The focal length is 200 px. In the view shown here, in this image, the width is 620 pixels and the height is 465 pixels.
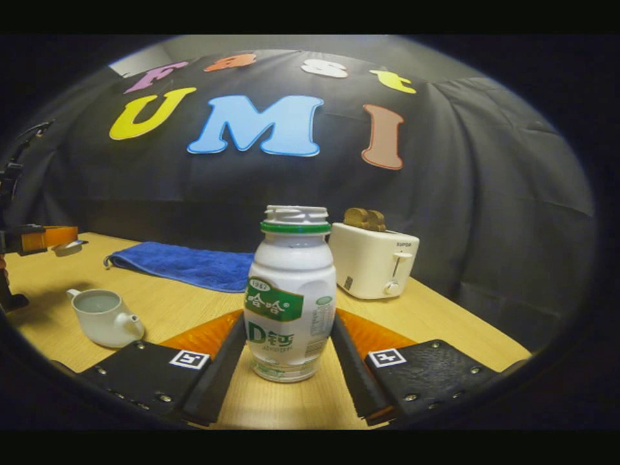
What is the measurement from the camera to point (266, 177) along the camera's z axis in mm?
462

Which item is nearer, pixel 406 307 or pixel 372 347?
pixel 372 347

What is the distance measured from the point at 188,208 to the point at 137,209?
0.206 meters

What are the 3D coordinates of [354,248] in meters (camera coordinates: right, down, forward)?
(0.085, 0.032, 0.363)

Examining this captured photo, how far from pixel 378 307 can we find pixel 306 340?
263mm

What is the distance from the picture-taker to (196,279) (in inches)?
11.53

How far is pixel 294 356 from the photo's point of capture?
107 mm

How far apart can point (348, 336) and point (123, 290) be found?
331mm

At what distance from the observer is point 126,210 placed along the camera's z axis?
41.1 cm

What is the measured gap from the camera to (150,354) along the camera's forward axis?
1.79 inches

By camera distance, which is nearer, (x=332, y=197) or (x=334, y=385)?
(x=334, y=385)

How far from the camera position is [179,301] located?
0.222m

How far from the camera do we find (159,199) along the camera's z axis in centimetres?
42.6

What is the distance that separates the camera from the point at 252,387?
114 millimetres

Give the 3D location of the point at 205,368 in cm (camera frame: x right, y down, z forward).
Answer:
(-4.1, 6.6, 5.3)

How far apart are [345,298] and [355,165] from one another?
377mm

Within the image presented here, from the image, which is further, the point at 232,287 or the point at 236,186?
the point at 236,186

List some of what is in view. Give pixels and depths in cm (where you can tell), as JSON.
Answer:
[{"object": "wooden table", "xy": [429, 316], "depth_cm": 29.3}, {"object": "teapot", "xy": [103, 316]}, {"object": "water bottle", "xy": [289, 294]}, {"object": "lid", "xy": [68, 247]}]
